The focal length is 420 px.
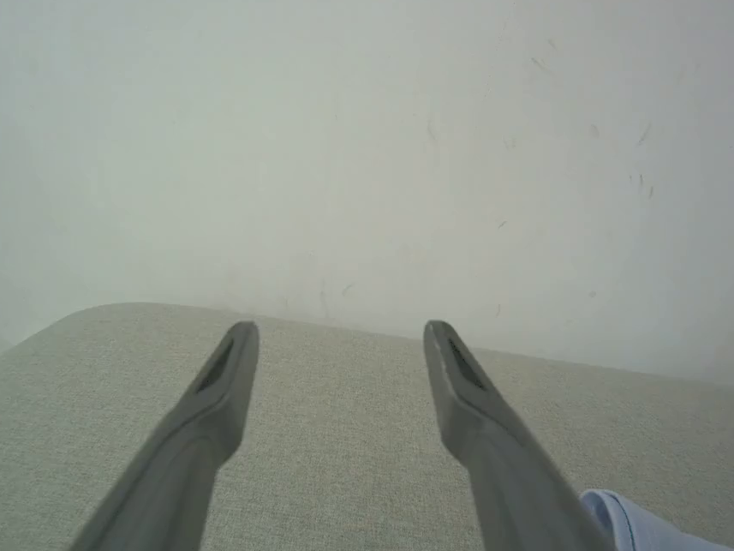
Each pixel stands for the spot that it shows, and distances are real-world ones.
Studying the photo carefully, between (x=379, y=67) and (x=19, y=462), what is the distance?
1.675 feet

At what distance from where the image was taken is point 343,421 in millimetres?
329

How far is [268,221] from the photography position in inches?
23.93

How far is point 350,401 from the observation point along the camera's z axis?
1.166 feet

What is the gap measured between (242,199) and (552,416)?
0.468 m

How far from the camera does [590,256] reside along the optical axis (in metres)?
0.590

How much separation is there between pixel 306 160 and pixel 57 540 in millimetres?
464

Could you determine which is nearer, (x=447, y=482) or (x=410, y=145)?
(x=447, y=482)

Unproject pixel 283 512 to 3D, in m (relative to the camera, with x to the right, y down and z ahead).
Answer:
(-0.049, 0.140, 0.249)

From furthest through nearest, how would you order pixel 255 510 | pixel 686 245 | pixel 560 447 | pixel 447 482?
1. pixel 686 245
2. pixel 560 447
3. pixel 447 482
4. pixel 255 510

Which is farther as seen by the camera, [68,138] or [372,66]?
[68,138]

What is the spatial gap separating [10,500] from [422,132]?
1.705 ft

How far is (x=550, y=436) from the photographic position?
1.118ft

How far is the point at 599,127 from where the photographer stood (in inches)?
20.40

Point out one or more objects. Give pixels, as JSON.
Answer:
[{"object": "garment", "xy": [675, 549]}]

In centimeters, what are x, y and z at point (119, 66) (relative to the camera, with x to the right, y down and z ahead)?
(-32.2, -27.3, 53.0)

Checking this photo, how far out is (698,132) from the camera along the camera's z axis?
51.2 cm

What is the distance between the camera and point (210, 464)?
74mm
